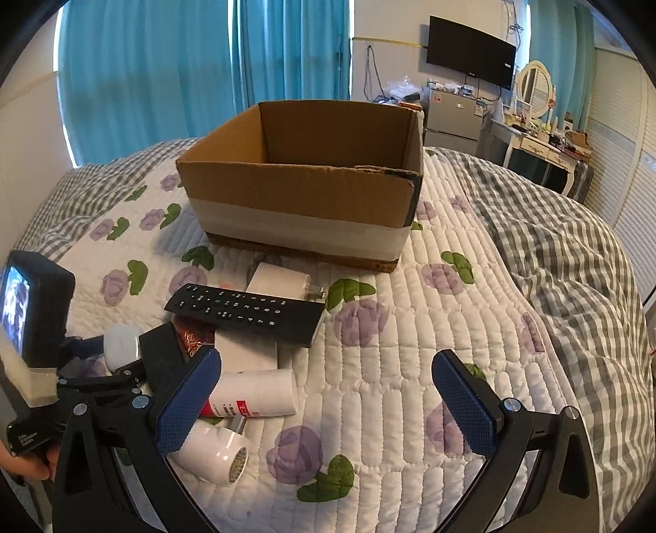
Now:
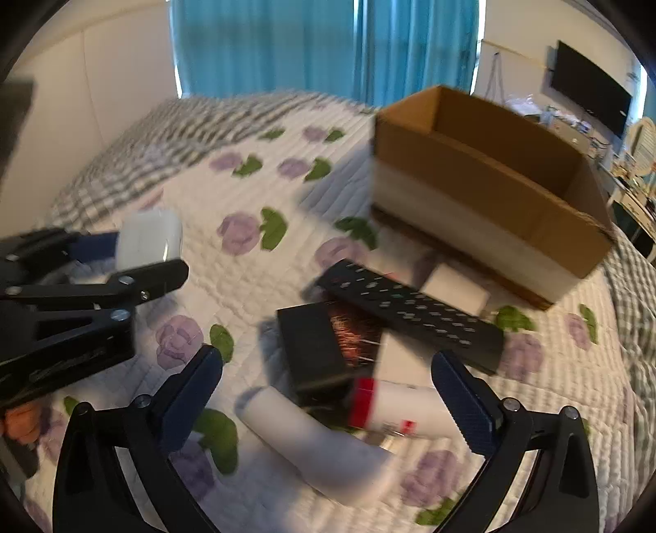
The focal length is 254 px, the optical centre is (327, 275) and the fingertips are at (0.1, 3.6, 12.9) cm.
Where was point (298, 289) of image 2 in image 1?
[160, 318]
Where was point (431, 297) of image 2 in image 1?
[252, 293]
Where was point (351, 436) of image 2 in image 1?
[211, 424]
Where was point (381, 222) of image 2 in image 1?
[217, 244]
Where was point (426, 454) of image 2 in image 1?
[281, 432]
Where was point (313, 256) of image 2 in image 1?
[168, 289]
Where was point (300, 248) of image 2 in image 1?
[158, 286]
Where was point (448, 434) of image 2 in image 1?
[290, 409]
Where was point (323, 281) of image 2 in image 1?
[168, 306]
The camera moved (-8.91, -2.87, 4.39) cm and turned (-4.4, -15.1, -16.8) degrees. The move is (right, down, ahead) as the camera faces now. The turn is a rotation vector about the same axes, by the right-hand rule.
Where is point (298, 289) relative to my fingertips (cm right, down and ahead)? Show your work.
Same point in image 1: (160, 318)
Lens distortion: too large to triangulate
Depth ≈ 21.4 cm
Right of the camera = (x - centre x) · depth / focal length = (298 - 327) · 21.4 / 254 = -2.4 cm
Down from the camera = (y - centre y) · depth / focal length = (289 - 275) · 21.4 / 254 = 1.2 cm
From the fingertips = (right, down, depth) - fingertips = (-2.4, 1.2, 21.4) - (0.1, 3.6, 12.9) = (-2.5, -2.4, 8.5) cm
If I closed now, would that point be between the fingertips? no
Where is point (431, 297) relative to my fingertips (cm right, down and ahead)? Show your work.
Same point in image 1: (252, 293)
Lens distortion: too large to triangulate
Depth ≈ 17.6 cm
Right of the camera ≈ 7.7 cm
Down from the camera ≈ 1.6 cm
From the fingertips = (right, down, depth) - fingertips = (7.7, 1.6, 17.6) - (0.1, 3.6, 12.9) = (7.6, -2.0, 4.7) cm
If I closed now, would that point be between the fingertips? no
